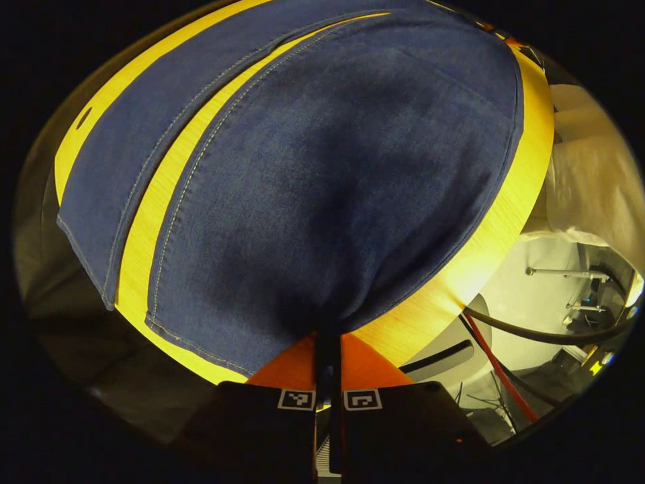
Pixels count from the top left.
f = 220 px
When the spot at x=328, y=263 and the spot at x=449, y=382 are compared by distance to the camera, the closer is the spot at x=328, y=263.
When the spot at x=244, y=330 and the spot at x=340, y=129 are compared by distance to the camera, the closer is the spot at x=340, y=129.
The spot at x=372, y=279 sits 0.123 metres from the camera.
